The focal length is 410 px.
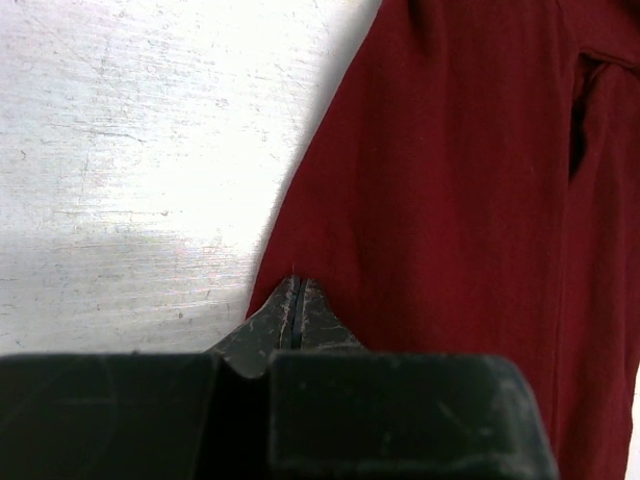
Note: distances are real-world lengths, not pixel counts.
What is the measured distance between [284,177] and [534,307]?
140 mm

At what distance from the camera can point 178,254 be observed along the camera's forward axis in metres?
0.138

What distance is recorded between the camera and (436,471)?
29 millimetres

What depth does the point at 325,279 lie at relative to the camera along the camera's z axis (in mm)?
159

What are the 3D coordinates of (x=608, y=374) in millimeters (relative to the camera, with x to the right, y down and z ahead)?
(152, 71, 214)

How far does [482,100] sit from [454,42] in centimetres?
2.9

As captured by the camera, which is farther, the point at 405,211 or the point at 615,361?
the point at 615,361

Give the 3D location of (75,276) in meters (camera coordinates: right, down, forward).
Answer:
(-0.076, 0.011, 0.125)

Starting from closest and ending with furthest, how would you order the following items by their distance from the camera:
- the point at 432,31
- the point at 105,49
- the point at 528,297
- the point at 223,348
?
the point at 223,348, the point at 105,49, the point at 432,31, the point at 528,297

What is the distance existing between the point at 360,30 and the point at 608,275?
0.184 m

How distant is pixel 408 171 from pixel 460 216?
0.037m

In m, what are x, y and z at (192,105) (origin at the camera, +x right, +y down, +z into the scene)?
(-0.044, -0.046, 0.141)

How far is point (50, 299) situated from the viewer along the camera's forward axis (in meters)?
0.122

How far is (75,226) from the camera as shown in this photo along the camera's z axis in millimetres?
125

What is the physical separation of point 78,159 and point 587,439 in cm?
26.1

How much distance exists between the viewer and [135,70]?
0.133 m

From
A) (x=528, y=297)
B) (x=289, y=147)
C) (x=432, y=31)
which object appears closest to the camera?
(x=289, y=147)

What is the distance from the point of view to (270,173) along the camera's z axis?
152mm

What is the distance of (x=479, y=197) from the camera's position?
19.1cm

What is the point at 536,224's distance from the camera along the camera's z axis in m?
0.204

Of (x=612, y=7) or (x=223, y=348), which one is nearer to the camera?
(x=223, y=348)

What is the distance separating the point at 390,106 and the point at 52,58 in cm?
11.9
